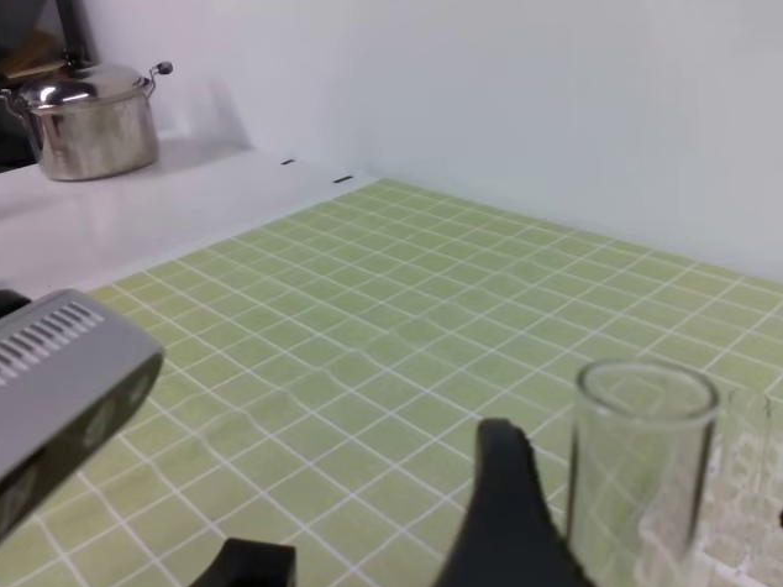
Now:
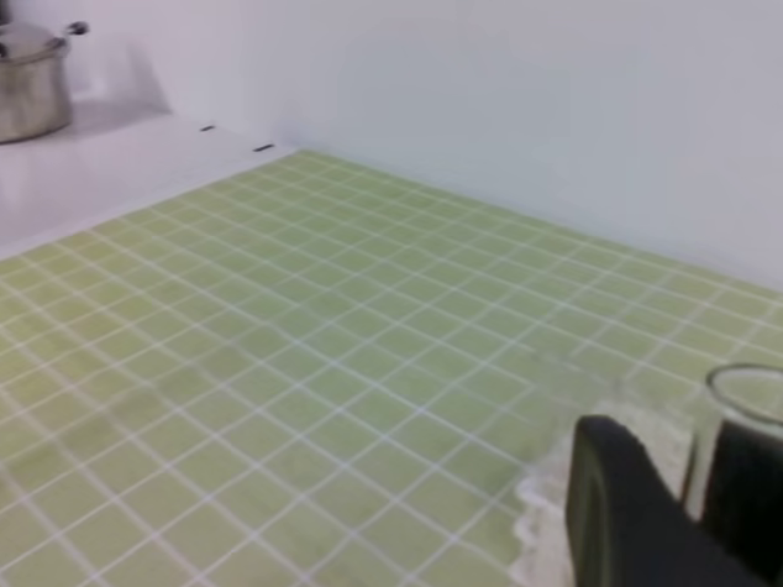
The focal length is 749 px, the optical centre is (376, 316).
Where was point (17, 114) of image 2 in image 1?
[107, 151]
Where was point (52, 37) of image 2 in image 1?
[139, 77]
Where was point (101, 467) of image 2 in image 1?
[196, 494]
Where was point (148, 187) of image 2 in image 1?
[233, 218]
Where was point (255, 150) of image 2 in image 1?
[335, 181]
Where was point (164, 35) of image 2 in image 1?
[247, 72]
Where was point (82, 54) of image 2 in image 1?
[166, 94]
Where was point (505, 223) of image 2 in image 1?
[598, 248]
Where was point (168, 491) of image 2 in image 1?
[263, 520]
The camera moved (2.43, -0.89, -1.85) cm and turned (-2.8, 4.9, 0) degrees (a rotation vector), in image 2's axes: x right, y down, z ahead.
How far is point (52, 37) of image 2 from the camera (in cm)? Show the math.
In image 1: (139, 77)
Lens distortion: small
Corrected for the turn = (139, 77) rotated by (2.8, -4.9, 0) degrees = (61, 28)
Disparity in x = 61 - 52 = 9 px, too small to triangulate
Depth by eye ≈ 120.0 cm
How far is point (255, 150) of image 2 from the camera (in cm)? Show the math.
In image 1: (335, 181)
Lens distortion: small
Corrected for the turn = (335, 181) rotated by (2.8, -4.9, 0) degrees = (270, 142)
Disparity in x = 270 - 255 = 15 px
Pixels from centre = 270 - 376 = -106 px
Depth = (focal length · move right - pixels from centre · move ahead) / disparity = (749 · 2.43 - (-106) · (-1.85)) / 15 = (1820.07 - 196.1) / 15 = 1623.97 / 15 = 108.3 cm
